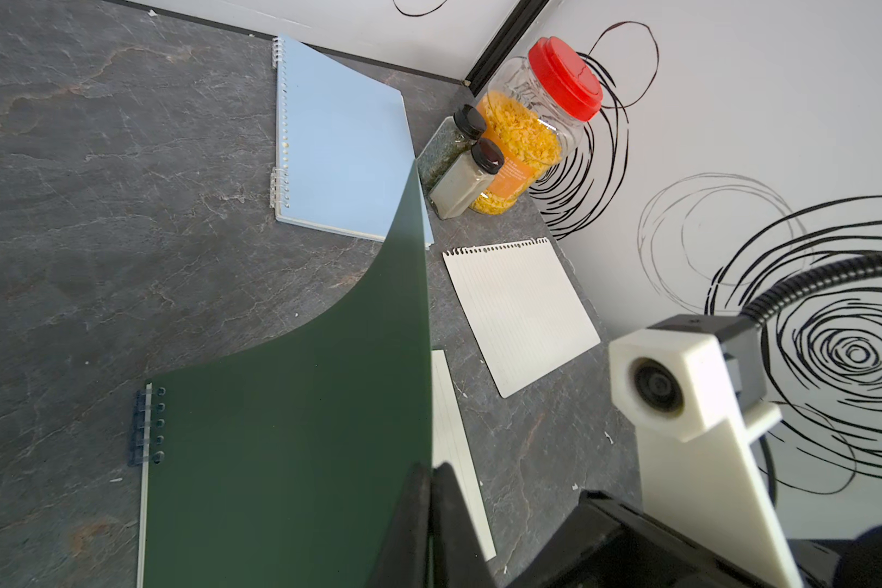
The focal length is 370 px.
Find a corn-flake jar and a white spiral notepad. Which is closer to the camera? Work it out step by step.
Corn-flake jar: at (539, 104), depth ~ 43.5 cm
White spiral notepad: at (524, 310), depth ~ 51.1 cm
Compare the depths: 43.5 < 51.1
Answer: corn-flake jar
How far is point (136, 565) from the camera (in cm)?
20.9
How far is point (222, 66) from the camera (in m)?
0.41
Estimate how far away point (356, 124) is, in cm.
48.1
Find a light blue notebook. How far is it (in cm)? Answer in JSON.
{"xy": [343, 147], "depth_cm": 45.0}
